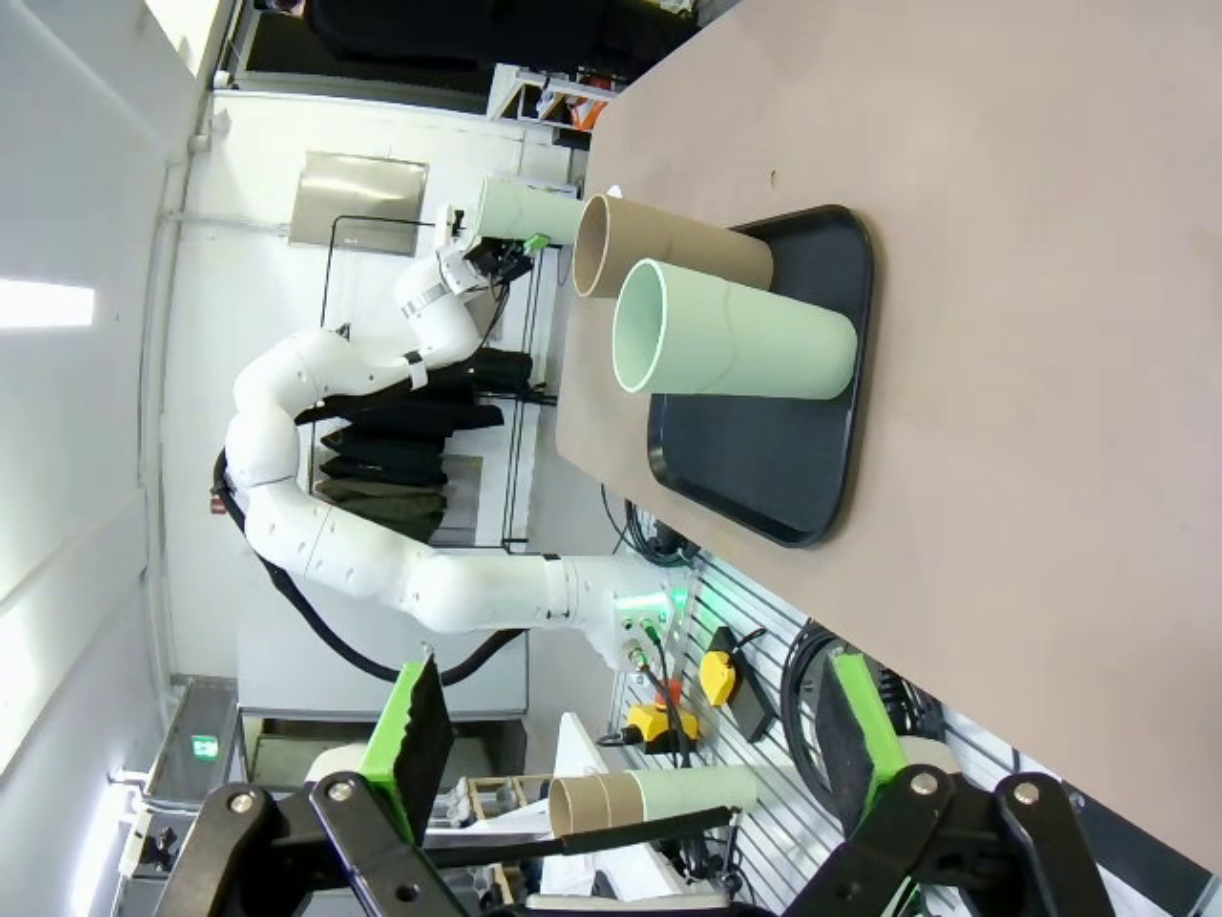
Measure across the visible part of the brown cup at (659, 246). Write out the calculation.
True size ≈ 16.6 cm
Edge pixels: (575, 246), (766, 246)
Apparent size = 766 - 575 = 191 px
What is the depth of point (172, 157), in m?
3.10
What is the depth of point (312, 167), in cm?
364.9
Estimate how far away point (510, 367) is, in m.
4.06
